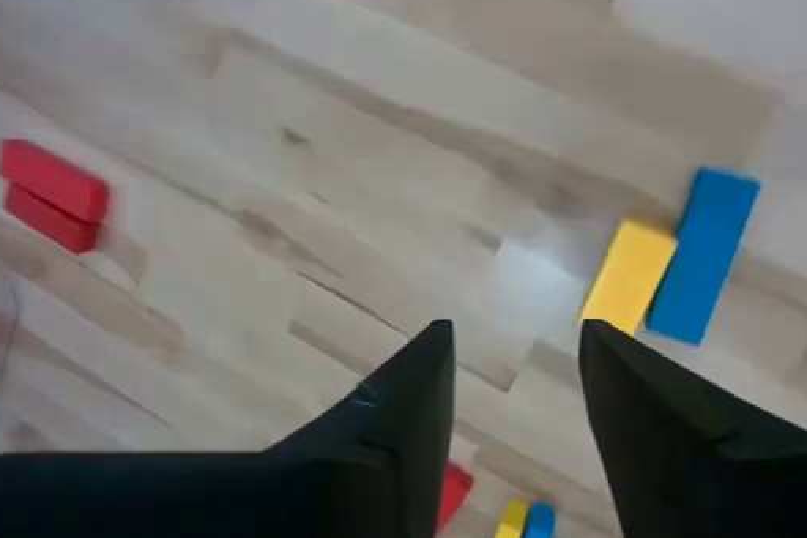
- If you listed the objects in the order a Hebrew reader scans a line, which comes first, the small solid red rectangular block @ (35, 169) or the yellow block @ (642, 248)? Format: JSON
- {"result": "the yellow block"}
- If the yellow block @ (642, 248) were nudged toward the picture's centre line, which way would it travel, left or right? Format: JSON
- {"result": "left"}
- Counting items across the picture from one side, which side, left or right, should you count from for the blue block @ (722, 198) to be counted after the small solid red rectangular block @ (35, 169)? Format: JSON
- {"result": "left"}
